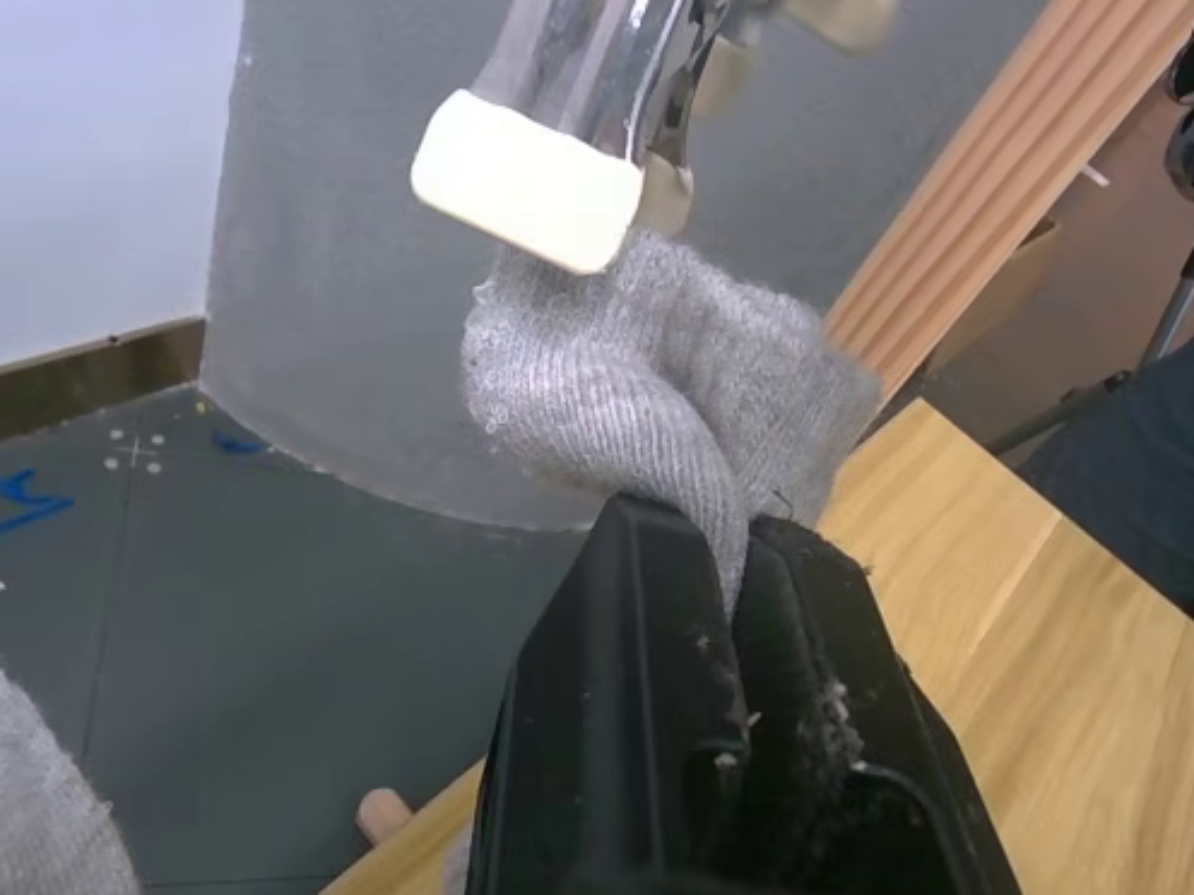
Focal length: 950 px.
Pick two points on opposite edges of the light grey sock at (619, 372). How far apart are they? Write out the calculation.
Physical size ≈ 4.6 cm
Endpoints: (475, 288), (827, 494)
Apparent size = √((827 − 475)² + (494 − 288)²) = 408 px
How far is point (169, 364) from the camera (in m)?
0.920
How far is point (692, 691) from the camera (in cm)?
6.3
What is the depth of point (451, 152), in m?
0.091
